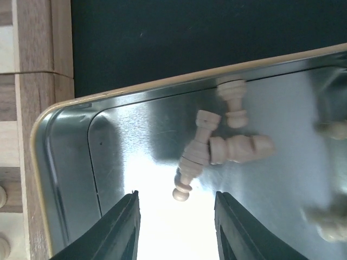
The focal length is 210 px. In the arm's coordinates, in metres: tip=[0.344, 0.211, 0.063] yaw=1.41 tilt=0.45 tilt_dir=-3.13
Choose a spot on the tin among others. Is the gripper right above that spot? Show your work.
Tin among others: pixel (146, 130)
Where the gripper would land: (182, 181)
Gap right in the image ≈ -0.024 m
Gap up in the image ≈ 0.034 m
Image right, in the arm's axes = (cos(yaw), sin(yaw)) = (cos(1.41), sin(1.41)) = (0.160, 0.987)
Image up, in the arm's axes = (-sin(yaw), cos(yaw)) = (-0.987, 0.160)
Move = gap right · image right + gap up · image up = -0.024 · (0.160, 0.987) + 0.034 · (-0.987, 0.160) = (-0.037, -0.018) m
New position = tip + move = (0.344, 0.211) + (-0.037, -0.018) = (0.307, 0.193) m
Length of the move = √((-0.037)² + (-0.018)²) = 0.041 m
Lined up (within 0.02 m)? 0.041 ≥ 0.02, so no
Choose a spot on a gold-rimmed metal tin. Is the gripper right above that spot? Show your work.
Gold-rimmed metal tin: pixel (162, 81)
Where the gripper would land: (182, 181)
Gap right in the image ≈ -0.005 m
Gap up in the image ≈ 0.054 m
Image right, in the arm's axes = (cos(yaw), sin(yaw)) = (cos(1.41), sin(1.41)) = (0.160, 0.987)
Image up, in the arm's axes = (-sin(yaw), cos(yaw)) = (-0.987, 0.160)
Move = gap right · image right + gap up · image up = -0.005 · (0.160, 0.987) + 0.054 · (-0.987, 0.160) = (-0.054, 0.004) m
New position = tip + move = (0.344, 0.211) + (-0.054, 0.004) = (0.290, 0.215) m
Length of the move = √((-0.054)² + 0.004²) = 0.054 m
Lined up (within 0.02 m)? 0.054 ≥ 0.02, so no
